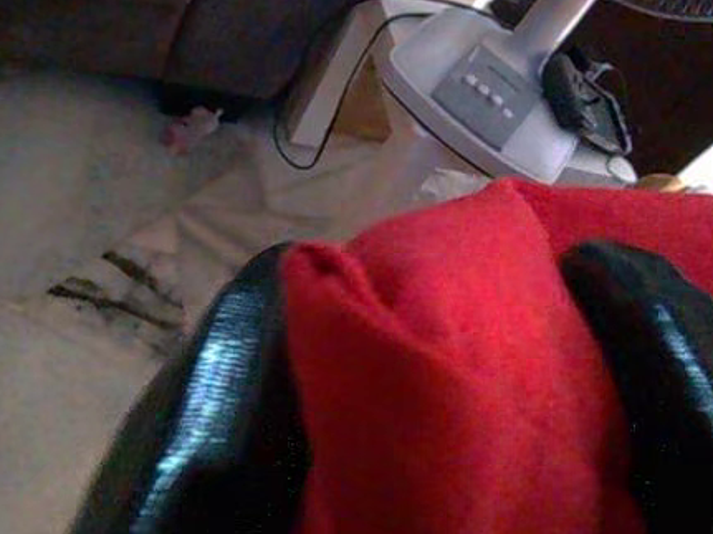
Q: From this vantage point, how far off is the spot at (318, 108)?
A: Around 99.5 cm
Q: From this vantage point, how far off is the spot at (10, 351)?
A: Around 75.4 cm
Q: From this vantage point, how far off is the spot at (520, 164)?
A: Around 68.8 cm
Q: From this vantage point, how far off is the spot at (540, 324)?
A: Around 7.2 cm
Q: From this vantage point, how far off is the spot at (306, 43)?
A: Around 91.1 cm
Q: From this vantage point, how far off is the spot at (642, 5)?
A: Around 55.6 cm
